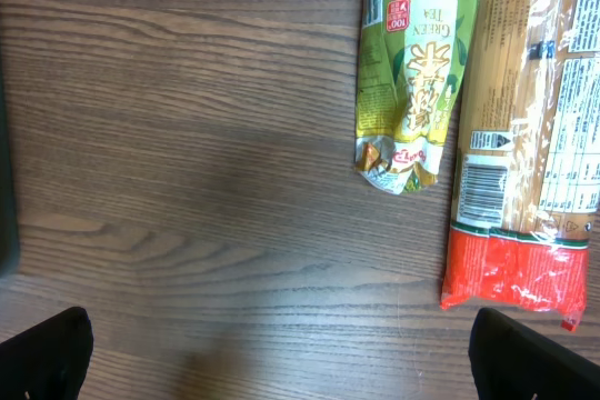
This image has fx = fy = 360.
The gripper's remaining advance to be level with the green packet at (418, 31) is 14 cm.
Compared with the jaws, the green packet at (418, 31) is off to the right.
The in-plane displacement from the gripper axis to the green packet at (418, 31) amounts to 7 cm right and 7 cm up.
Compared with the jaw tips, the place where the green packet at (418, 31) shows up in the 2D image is higher.
